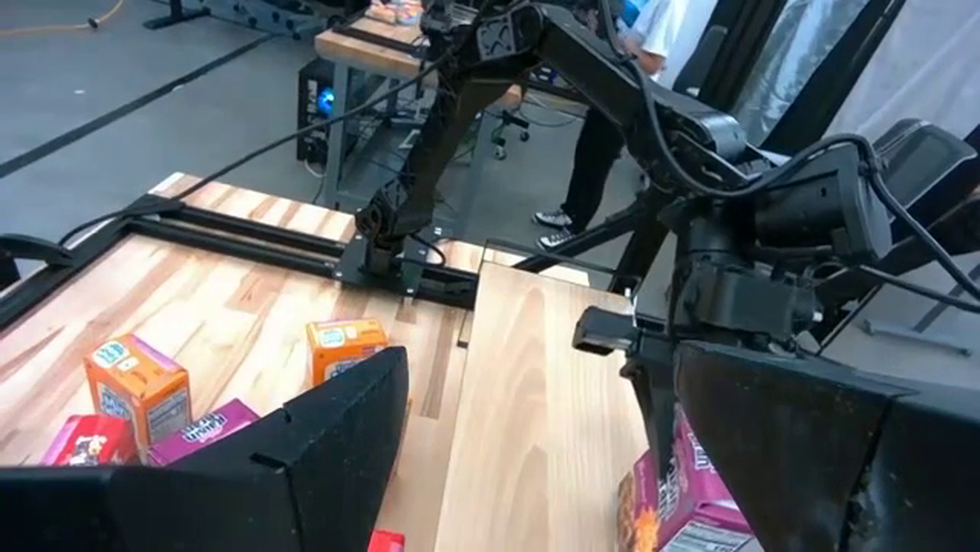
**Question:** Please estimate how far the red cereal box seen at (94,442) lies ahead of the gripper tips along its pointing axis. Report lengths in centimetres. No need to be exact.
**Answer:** It's 19 cm.

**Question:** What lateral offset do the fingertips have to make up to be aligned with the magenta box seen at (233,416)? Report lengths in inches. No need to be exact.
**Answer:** Maybe 9 in to the left.

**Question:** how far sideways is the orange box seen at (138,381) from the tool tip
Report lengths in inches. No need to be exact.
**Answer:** That's 12 in to the left.

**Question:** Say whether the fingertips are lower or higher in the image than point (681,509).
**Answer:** The fingertips are higher in the image.

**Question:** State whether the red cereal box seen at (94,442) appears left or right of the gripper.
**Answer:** It's left for the red cereal box seen at (94,442).

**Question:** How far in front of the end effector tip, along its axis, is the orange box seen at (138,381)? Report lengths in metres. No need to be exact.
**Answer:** 0.25 m forward.

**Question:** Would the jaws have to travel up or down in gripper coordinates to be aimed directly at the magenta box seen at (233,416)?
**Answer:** To aim directly at the magenta box seen at (233,416), the end effector must shift, in its own frame, down.

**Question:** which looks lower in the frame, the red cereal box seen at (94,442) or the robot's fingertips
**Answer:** The red cereal box seen at (94,442) is lower in the frame.

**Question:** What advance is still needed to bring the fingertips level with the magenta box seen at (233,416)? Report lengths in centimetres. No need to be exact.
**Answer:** Around 24 cm to go.

